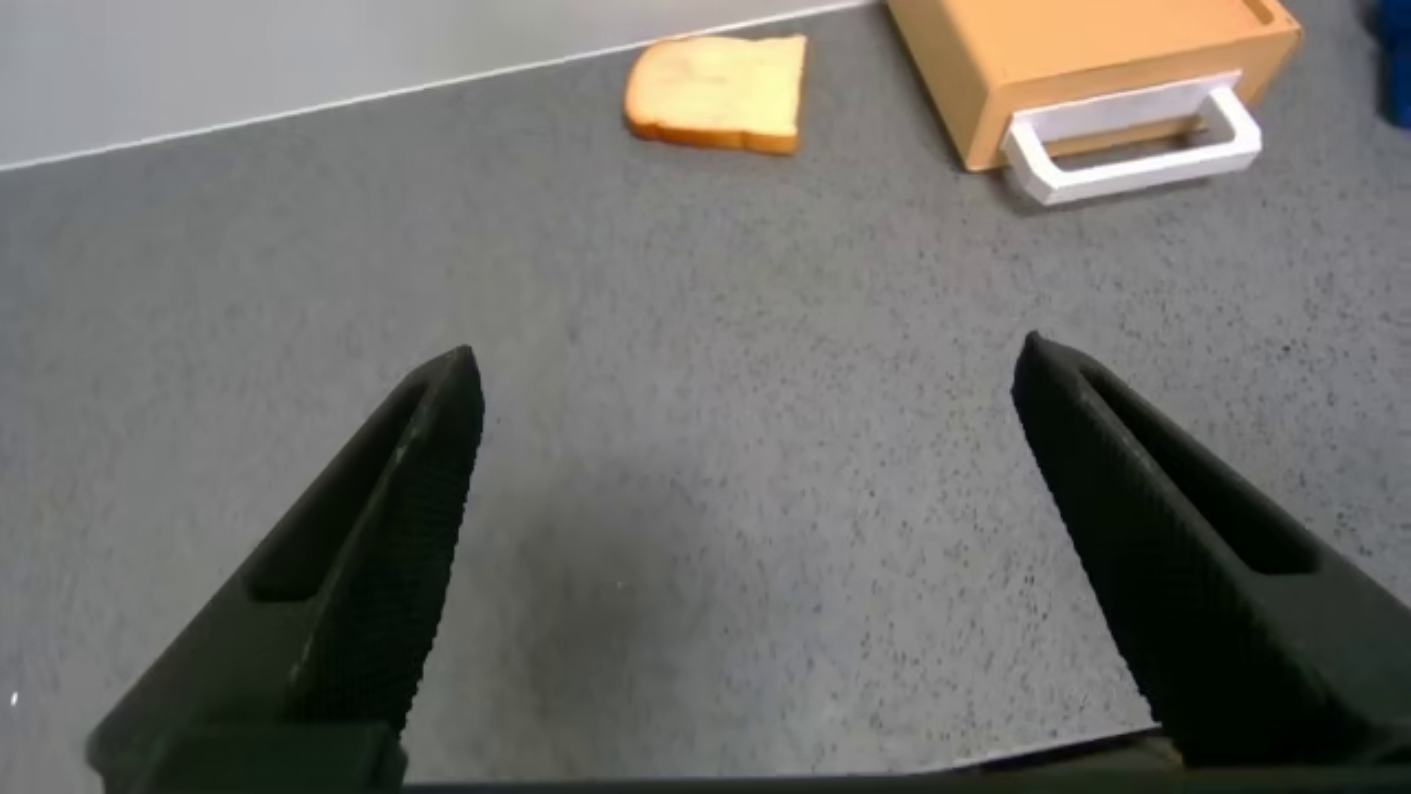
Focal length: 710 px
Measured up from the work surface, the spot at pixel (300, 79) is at 2.6 centimetres.
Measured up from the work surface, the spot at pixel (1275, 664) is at 31.3 centimetres.
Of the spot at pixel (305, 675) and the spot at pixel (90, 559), the spot at pixel (90, 559) is lower.
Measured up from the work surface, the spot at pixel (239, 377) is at 0.0 centimetres.
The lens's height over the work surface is 38.9 centimetres.
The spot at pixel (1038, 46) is 7.4 centimetres above the work surface.
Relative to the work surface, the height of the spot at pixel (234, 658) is 32.3 centimetres.
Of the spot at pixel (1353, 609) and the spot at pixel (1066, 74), the spot at pixel (1066, 74) is lower.
